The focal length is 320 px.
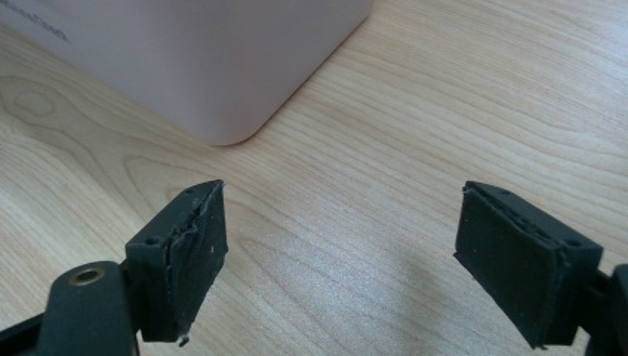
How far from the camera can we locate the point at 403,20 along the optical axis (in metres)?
0.20

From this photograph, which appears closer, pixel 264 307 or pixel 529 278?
pixel 529 278

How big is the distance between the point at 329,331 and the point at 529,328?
6.3 cm

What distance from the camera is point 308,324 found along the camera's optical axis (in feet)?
0.37

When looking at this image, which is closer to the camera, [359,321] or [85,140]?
[359,321]

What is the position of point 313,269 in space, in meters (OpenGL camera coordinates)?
(0.000, -0.035, -0.122)

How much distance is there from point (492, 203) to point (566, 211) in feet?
0.26

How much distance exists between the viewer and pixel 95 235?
0.426 feet

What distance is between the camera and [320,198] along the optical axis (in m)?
0.14

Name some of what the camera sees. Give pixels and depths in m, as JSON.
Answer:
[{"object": "case", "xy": [208, 60], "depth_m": 0.111}]

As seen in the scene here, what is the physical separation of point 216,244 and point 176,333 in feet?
0.09

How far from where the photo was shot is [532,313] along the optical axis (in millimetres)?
68

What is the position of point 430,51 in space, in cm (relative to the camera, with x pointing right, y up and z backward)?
(6.7, 7.2, -18.4)

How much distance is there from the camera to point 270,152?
0.15 meters

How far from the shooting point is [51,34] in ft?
0.49

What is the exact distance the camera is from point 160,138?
15.4 centimetres

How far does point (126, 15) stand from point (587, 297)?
0.462 ft

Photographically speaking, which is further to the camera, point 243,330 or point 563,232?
point 243,330
